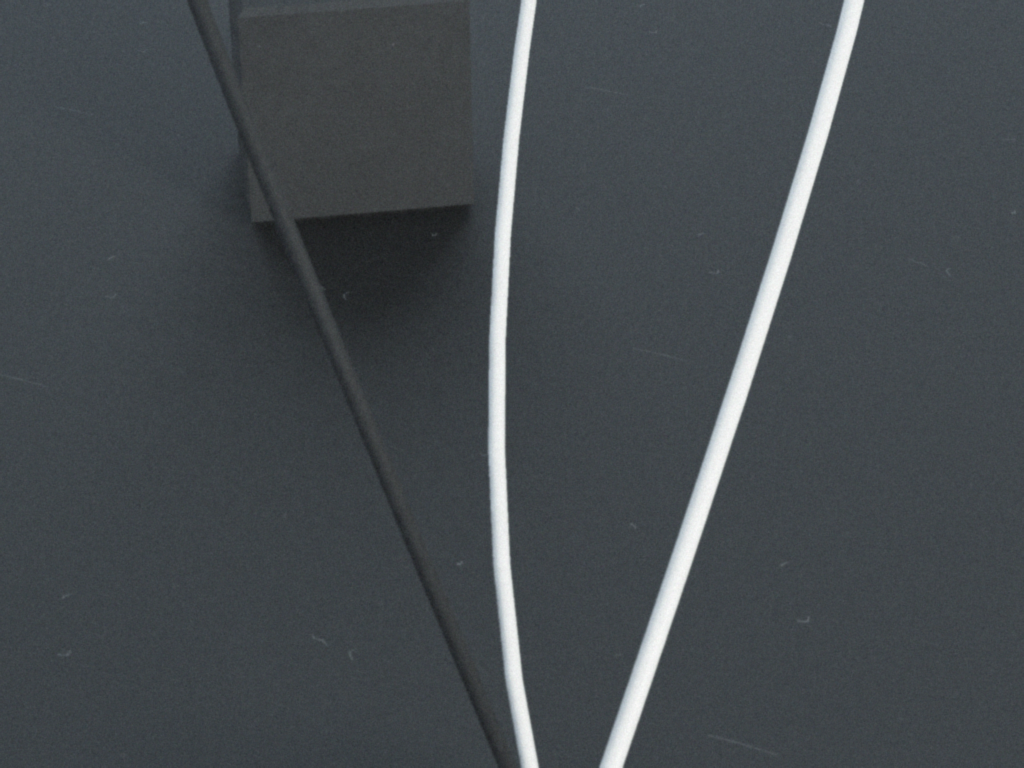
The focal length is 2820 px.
**Which is farther from the spot the photo was taken from, the surface at (526, 756) or the surface at (438, 126)?**
It's the surface at (438, 126).

**the camera and the surface at (754, 347) less than 40 in apart?**
Yes

**Which is more close to camera, the surface at (943, 742) or the surface at (218, 19)?**
The surface at (943, 742), by the look of it.

**What's the z-distance of the surface at (513, 161) from the camera? Round it.**
Approximately 23 in.

**Need depth of the surface at (357, 162) from the camera. Round it.**
It's roughly 34 in from the lens.

**Tell me the distance between the surface at (526, 756) and the surface at (357, 162). Round it.**
Roughly 14 in.

**The surface at (218, 19) is how far from the surface at (513, 161)? Round it.**
That's roughly 17 in.

